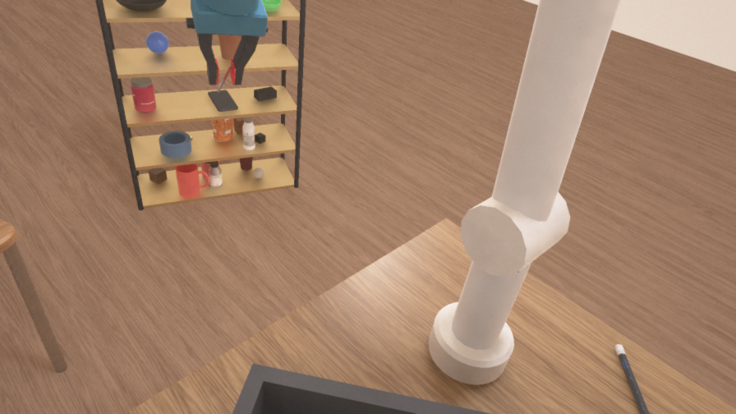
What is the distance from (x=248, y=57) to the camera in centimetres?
64.4

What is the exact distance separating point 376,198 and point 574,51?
172.1 centimetres

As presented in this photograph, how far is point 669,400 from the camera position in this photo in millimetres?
482

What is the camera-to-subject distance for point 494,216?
36.9 cm

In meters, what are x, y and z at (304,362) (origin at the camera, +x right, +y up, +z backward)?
(-0.060, -0.146, -0.467)

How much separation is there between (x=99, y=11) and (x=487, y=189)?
1.554 m

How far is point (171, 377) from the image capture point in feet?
4.240

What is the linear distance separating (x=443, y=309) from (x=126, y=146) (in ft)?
4.769

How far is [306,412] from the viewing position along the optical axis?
0.381m

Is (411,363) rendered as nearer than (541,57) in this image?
No

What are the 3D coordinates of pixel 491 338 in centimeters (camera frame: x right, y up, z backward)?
(11.2, -11.8, -45.1)

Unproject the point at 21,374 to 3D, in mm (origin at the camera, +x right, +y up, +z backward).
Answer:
(-867, -421, -1250)

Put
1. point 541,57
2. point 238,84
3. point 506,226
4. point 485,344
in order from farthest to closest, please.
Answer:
point 238,84 > point 485,344 > point 506,226 > point 541,57

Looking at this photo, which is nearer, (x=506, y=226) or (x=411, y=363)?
(x=506, y=226)

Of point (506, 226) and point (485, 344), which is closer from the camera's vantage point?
point (506, 226)

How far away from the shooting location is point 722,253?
1998mm

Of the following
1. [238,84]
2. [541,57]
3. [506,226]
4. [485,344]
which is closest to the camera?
[541,57]

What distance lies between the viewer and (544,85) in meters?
0.315

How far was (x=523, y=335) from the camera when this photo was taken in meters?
0.525

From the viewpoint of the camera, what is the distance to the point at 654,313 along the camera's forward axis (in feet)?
5.528

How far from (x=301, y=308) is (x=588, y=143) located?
2475 millimetres

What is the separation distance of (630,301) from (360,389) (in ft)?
5.377

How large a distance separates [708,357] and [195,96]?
1908mm
